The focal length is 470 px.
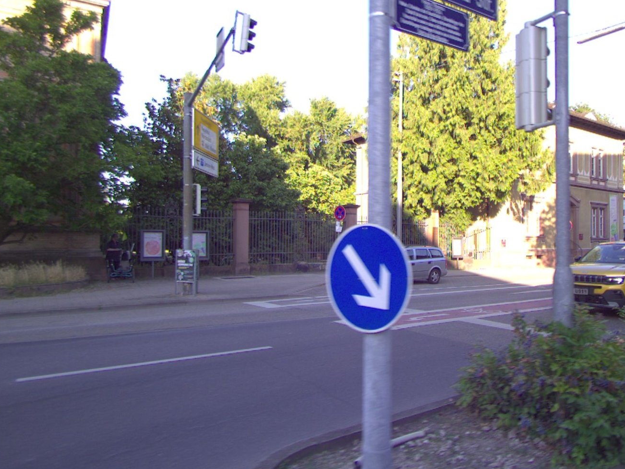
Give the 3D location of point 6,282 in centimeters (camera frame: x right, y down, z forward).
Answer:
(-795, 121, 1311)

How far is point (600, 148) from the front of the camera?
35.5 metres

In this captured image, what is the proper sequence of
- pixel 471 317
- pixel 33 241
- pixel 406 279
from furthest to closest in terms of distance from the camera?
pixel 33 241 → pixel 471 317 → pixel 406 279

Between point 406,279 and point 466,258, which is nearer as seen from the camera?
point 406,279

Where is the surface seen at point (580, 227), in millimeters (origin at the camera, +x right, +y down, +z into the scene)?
(20126, -472, 33670)

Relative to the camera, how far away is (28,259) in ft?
54.3

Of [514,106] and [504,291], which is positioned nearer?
[514,106]

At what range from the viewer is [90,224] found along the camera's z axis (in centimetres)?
1643

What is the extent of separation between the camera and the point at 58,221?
15.5 meters

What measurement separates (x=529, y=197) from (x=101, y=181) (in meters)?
25.9

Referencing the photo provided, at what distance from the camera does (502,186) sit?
2466cm

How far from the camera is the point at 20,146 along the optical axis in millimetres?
12259

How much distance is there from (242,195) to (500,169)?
13.2 metres

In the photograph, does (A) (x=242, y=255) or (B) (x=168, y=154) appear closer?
(A) (x=242, y=255)

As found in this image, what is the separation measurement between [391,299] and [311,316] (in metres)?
7.22

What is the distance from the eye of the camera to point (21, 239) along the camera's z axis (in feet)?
54.8

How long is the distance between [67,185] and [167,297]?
257 inches

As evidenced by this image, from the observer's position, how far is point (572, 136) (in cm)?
3322

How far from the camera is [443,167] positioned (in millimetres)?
23757

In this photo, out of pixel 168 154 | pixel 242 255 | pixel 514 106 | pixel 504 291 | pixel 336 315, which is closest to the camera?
pixel 514 106

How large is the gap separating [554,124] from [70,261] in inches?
672

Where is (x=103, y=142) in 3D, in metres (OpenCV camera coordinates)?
(-6.76, -2.88, 16.11)

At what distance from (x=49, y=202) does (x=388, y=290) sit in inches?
569
